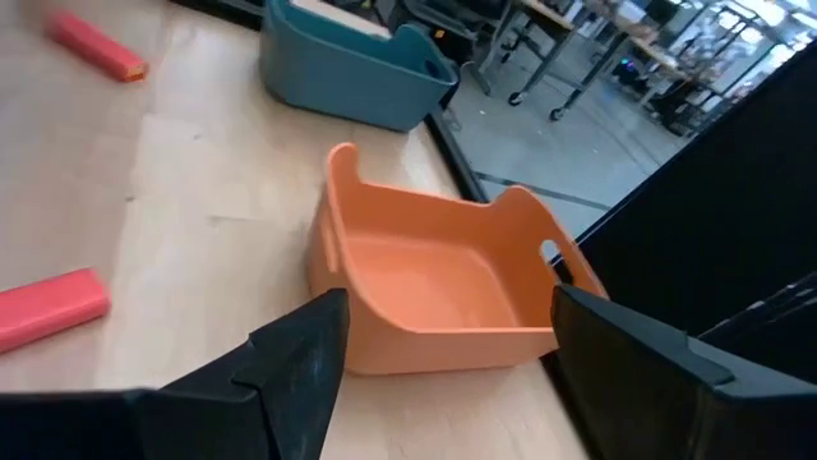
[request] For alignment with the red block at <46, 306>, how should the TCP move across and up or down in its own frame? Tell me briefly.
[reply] You'd move 179 mm to the left and 42 mm down.
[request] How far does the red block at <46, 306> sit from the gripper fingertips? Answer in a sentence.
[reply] The Euclidean distance from the gripper fingertips to the red block at <46, 306> is 196 mm.
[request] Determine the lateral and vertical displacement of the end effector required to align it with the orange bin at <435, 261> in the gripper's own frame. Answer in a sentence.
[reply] Move the gripper 10 mm to the right and 94 mm down.
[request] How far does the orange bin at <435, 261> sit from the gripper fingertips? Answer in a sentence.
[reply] The Euclidean distance from the gripper fingertips to the orange bin at <435, 261> is 250 mm.
